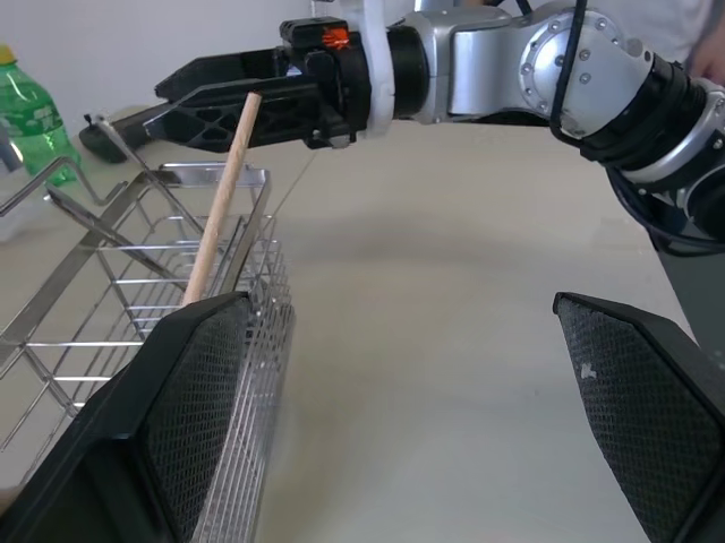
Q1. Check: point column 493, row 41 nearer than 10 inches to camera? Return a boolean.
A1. True

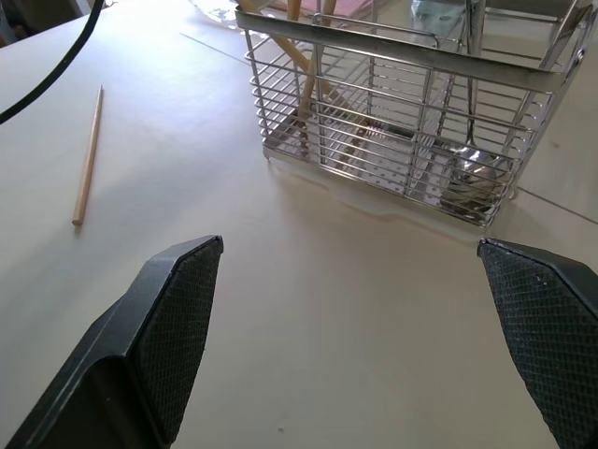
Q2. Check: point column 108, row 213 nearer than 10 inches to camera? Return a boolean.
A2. False

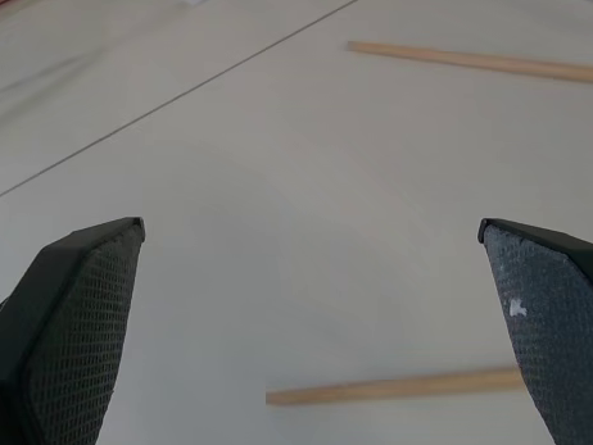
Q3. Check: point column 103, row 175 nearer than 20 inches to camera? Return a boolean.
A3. True

